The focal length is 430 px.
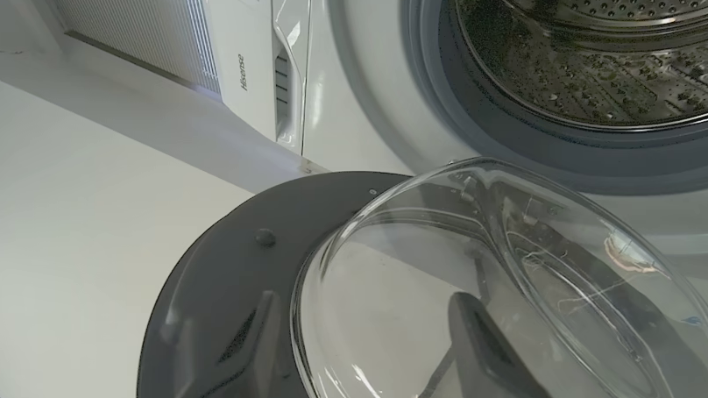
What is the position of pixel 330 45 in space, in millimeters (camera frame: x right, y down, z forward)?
(-20, -130, 381)

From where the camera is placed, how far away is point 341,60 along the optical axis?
0.394 meters

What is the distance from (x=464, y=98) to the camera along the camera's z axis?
0.410 metres

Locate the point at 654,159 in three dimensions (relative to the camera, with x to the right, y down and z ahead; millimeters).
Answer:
(264, -34, 386)

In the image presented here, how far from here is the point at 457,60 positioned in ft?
1.318

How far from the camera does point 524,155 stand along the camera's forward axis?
41.3cm

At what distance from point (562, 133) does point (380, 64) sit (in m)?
0.187

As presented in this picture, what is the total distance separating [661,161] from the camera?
0.382 m

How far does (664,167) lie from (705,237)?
0.087 metres

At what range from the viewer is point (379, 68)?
1.302 feet

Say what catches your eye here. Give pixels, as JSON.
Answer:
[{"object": "door", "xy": [211, 287]}]

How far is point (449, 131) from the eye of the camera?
42.9cm

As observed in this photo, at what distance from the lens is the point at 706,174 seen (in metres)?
0.356
